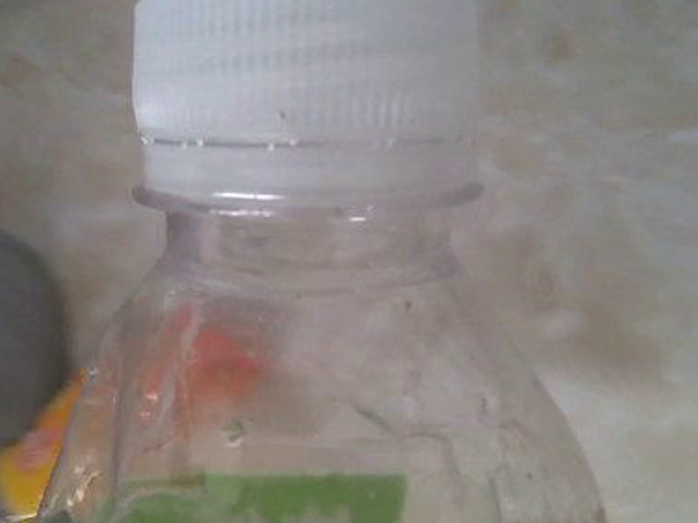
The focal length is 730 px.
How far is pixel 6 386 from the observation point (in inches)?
13.92

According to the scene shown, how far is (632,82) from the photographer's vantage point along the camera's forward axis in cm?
32.8

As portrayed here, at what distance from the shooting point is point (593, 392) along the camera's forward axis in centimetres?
29.2

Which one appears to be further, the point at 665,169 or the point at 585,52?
the point at 585,52

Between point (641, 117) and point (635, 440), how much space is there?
0.445 ft

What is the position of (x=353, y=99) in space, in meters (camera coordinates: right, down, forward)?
(0.000, -0.017, 0.079)

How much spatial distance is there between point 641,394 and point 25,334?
11.60 inches

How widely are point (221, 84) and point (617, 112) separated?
11.15 inches

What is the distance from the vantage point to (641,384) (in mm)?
286

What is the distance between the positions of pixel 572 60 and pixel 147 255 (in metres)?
0.237

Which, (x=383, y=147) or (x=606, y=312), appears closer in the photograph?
(x=383, y=147)

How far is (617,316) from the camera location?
298 mm

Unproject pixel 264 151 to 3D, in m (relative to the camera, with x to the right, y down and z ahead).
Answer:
(-0.009, -0.012, 0.078)

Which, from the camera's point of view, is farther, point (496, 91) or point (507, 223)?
point (496, 91)

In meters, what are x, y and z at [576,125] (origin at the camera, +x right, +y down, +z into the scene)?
(0.099, -0.060, 0.331)

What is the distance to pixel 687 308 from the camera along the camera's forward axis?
289mm

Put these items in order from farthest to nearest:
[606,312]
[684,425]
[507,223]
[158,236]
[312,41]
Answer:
[158,236], [507,223], [606,312], [684,425], [312,41]

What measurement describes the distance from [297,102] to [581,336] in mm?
247

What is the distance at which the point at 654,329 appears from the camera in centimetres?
29.1

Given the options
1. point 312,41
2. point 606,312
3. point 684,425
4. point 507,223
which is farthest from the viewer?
point 507,223

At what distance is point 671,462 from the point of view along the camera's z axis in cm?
27.3

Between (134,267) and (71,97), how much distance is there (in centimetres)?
14.4

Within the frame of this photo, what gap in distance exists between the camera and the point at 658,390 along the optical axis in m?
0.283
